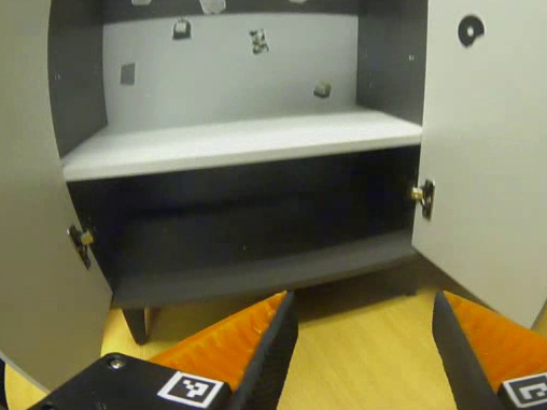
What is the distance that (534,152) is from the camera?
22.6 centimetres

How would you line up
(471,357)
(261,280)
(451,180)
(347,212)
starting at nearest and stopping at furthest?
(471,357), (451,180), (261,280), (347,212)

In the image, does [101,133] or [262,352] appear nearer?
[262,352]

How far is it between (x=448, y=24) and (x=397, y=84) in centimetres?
16.6

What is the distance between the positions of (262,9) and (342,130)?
33.0 cm

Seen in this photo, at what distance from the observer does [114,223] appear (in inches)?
21.08

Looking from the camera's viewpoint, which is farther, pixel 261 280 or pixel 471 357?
pixel 261 280

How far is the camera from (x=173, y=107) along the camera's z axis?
23.51 inches

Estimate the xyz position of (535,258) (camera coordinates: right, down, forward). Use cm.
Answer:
(22.6, 6.6, 24.0)

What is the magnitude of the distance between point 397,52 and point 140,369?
1.720ft

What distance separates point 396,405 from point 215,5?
72.9 centimetres

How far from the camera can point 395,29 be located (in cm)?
43.3

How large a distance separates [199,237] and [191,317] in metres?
0.143

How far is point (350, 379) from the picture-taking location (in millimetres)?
370

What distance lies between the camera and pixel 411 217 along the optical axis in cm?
46.2

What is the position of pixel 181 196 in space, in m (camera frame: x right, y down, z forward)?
(-0.168, -0.013, 0.613)

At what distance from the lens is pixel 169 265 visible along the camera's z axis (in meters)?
0.449

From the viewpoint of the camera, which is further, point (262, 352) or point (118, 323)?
point (118, 323)

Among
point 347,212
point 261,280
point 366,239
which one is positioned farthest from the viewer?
point 347,212

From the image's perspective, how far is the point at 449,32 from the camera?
0.299m

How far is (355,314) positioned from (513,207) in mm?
293

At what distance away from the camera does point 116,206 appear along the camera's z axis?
0.572 m

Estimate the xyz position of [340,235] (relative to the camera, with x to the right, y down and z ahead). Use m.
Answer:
(0.093, 0.049, 0.477)
